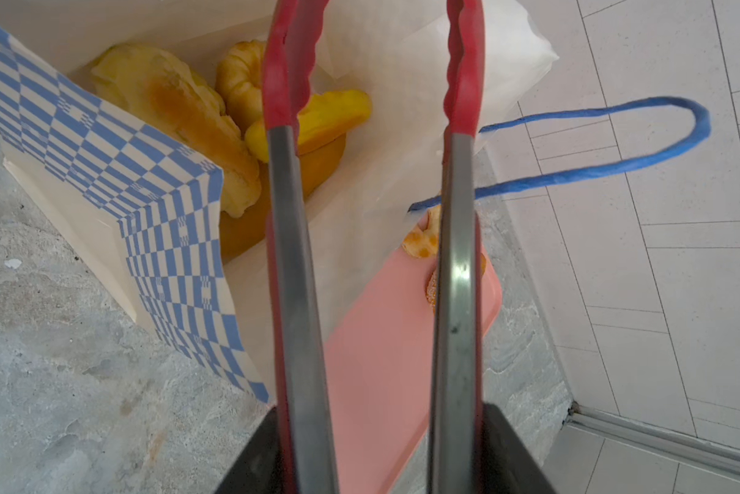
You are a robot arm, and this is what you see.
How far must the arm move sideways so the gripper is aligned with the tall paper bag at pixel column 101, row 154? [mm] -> 111 to the left
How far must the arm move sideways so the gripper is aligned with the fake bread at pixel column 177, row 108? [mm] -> 134 to the left
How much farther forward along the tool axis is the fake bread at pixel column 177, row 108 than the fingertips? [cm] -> 21.4
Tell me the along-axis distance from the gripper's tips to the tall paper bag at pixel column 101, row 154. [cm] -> 9.6
